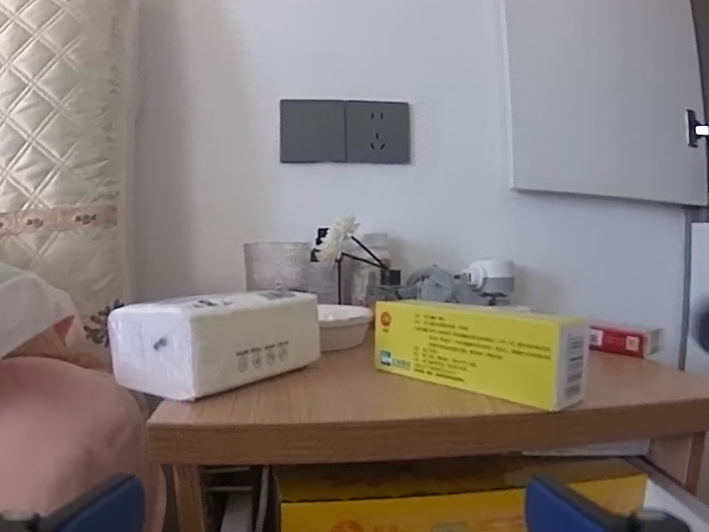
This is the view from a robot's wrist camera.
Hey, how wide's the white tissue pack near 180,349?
About 6.2 cm.
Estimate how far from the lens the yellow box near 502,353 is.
Depth: 35.5 cm.
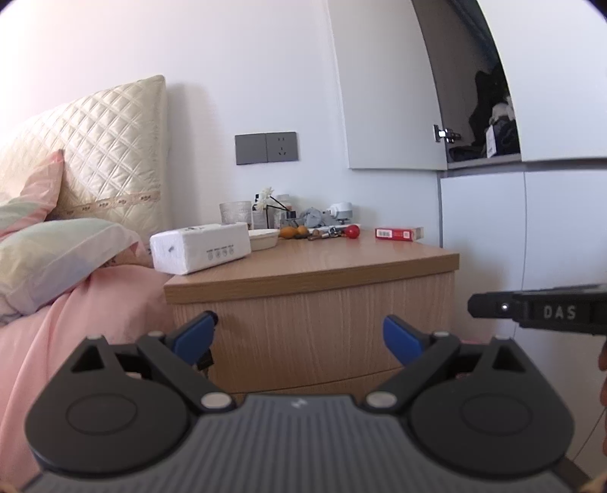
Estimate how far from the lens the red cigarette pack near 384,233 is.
Depth: 53.0 cm.
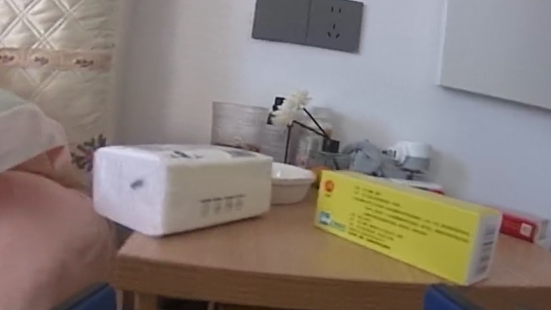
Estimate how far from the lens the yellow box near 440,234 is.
Depth: 32.3 cm.
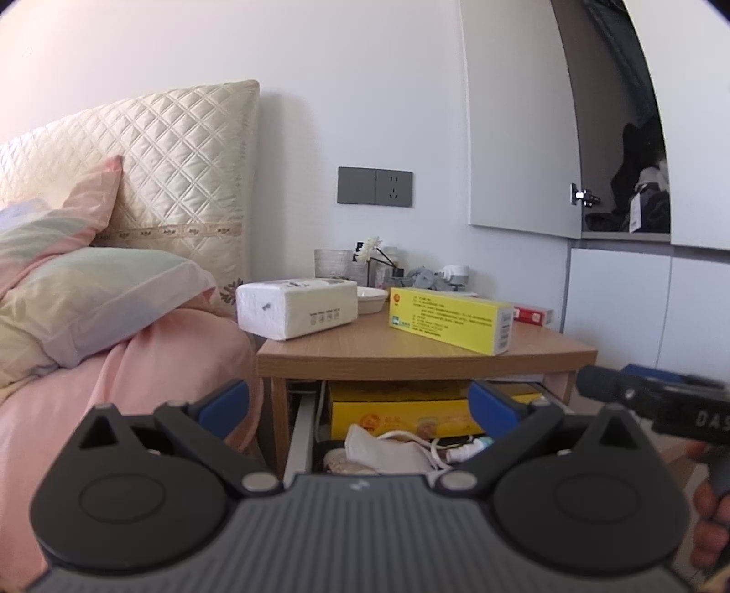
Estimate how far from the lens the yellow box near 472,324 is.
Depth: 34.4 cm.
